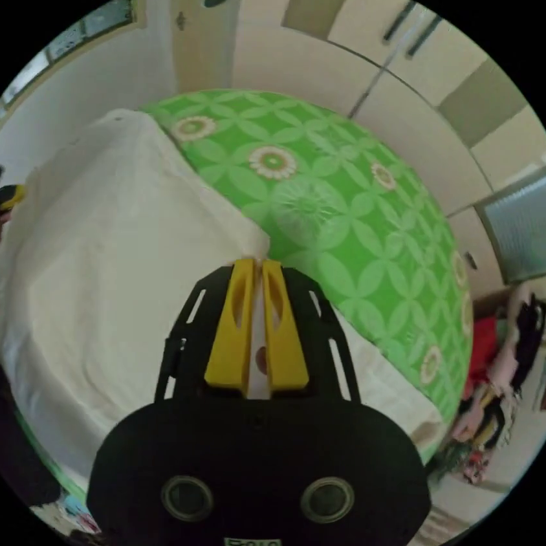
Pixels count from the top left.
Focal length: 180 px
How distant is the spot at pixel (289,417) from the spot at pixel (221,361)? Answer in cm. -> I get 3.3 cm.
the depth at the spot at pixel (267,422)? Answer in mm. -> It's 41 mm away.
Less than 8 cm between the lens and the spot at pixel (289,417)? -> Yes.
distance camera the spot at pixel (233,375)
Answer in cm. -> 5.8 cm.
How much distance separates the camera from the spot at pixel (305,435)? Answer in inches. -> About 1.5 in.
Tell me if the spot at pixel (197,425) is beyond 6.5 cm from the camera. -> No.
